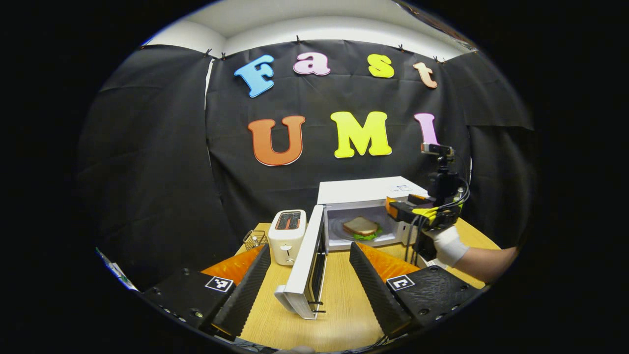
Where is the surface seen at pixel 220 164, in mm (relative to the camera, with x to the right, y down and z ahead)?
(-501, -93, 743)

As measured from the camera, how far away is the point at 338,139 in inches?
30.62

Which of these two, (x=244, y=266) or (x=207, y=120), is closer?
(x=244, y=266)

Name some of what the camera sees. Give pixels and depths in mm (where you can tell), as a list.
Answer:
- white glove (449, 246)
- wooden tabletop (339, 294): 318 mm

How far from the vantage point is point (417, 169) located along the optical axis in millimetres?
779

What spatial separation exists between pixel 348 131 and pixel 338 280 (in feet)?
2.479

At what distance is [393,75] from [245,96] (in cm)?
91.5

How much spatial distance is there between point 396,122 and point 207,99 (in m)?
1.135

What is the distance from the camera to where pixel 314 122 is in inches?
29.89

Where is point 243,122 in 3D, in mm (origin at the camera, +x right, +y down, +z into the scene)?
(-369, -346, 725)

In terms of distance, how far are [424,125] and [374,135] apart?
0.363 metres

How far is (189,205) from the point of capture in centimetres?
58.6

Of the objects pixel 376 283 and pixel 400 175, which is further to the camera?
pixel 400 175

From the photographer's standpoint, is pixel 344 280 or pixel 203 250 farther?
pixel 203 250

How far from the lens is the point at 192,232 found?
57.5 cm

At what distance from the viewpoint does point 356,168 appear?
2.639ft

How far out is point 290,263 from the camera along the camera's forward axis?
1.446 feet

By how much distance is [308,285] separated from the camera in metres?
0.186
